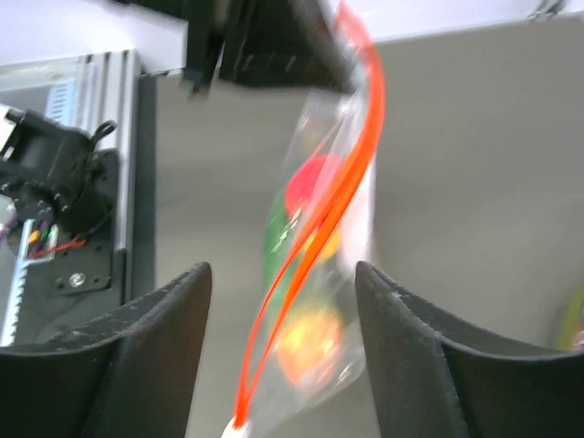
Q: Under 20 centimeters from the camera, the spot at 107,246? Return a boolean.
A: False
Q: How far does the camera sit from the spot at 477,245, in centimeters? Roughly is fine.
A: About 41 centimeters.
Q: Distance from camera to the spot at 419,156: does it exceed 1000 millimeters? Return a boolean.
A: False
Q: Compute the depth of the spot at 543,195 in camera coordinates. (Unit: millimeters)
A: Somewhere near 437 millimeters.
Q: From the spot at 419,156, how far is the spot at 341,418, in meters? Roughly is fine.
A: 0.33 meters or so.
